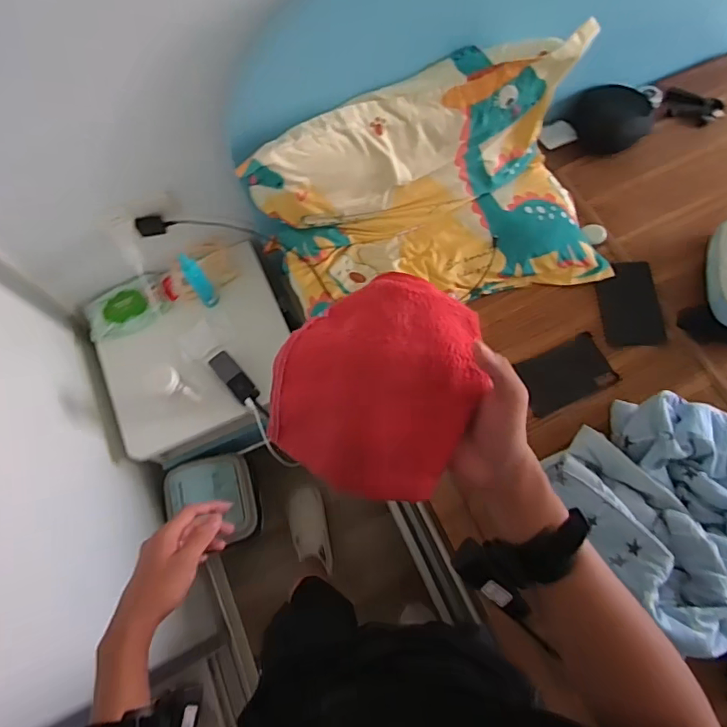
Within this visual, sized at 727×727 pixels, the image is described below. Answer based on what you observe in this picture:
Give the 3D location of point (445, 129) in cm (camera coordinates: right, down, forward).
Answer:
(17.1, -48.7, 103.4)

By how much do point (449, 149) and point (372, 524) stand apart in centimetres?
104.2

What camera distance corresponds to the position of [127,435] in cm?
116.5

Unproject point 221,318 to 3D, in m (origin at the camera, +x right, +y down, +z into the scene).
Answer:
(-0.359, -0.114, 1.260)

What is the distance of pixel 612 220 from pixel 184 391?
1.116 meters

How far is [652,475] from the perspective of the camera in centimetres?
87.4

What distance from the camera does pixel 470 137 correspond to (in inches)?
42.42

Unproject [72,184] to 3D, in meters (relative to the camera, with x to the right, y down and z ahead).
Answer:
(-0.663, -0.409, 1.132)

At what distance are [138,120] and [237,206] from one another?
0.933 feet

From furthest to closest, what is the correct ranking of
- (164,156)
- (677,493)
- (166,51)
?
(164,156), (166,51), (677,493)

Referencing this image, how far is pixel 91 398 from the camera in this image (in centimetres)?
120.8

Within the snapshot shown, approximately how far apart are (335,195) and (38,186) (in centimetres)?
64.9

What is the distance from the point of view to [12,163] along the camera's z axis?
40.41 inches

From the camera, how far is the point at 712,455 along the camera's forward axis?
873 mm

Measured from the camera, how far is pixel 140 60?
3.531 feet

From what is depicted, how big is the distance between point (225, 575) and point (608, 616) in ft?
4.289

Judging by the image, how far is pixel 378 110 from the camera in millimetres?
984

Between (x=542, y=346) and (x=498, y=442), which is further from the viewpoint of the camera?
(x=542, y=346)

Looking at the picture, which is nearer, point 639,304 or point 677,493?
point 677,493

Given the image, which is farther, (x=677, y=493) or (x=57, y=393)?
(x=57, y=393)

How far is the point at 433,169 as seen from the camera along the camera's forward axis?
1.111m

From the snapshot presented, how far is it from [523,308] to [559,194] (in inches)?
11.51

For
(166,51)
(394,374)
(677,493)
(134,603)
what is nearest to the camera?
(394,374)
